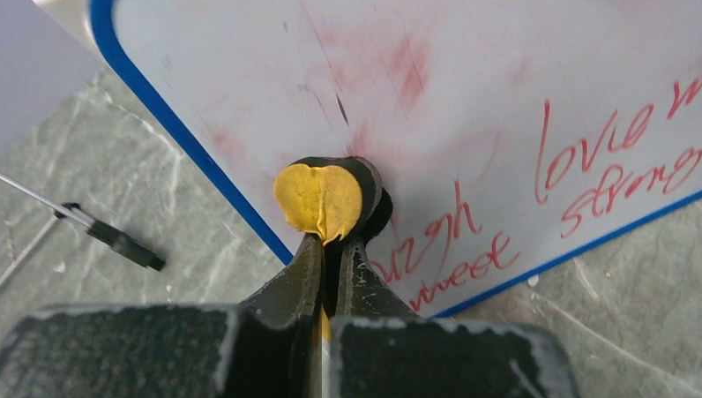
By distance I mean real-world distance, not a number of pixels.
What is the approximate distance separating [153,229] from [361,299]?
0.310 meters

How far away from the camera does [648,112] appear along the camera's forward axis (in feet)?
0.538

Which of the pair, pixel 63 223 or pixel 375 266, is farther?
pixel 63 223

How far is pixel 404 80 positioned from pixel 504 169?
66mm

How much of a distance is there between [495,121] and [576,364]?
0.134m

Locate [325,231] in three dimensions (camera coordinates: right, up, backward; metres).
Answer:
(-0.008, -0.011, -0.127)

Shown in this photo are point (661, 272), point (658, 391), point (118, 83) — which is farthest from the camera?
point (118, 83)

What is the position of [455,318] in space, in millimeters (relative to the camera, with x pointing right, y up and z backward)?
(61, -69, -220)

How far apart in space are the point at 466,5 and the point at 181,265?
0.280 metres

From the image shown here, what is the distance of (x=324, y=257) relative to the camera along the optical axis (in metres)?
0.116

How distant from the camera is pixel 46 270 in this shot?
359 mm

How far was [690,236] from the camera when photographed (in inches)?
7.89

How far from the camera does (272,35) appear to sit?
116 mm

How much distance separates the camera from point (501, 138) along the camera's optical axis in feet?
0.513

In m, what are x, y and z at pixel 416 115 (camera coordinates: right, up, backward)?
(0.025, 0.031, -0.142)

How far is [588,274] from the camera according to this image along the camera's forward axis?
8.20 inches

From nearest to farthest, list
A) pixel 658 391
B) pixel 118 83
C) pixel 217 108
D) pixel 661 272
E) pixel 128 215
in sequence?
1. pixel 217 108
2. pixel 658 391
3. pixel 661 272
4. pixel 128 215
5. pixel 118 83

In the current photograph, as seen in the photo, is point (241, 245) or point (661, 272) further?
point (241, 245)

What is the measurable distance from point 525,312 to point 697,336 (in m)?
0.076

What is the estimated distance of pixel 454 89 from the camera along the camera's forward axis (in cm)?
13.8

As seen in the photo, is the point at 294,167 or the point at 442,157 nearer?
the point at 294,167

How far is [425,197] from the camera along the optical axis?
165mm

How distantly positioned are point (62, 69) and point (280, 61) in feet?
1.746
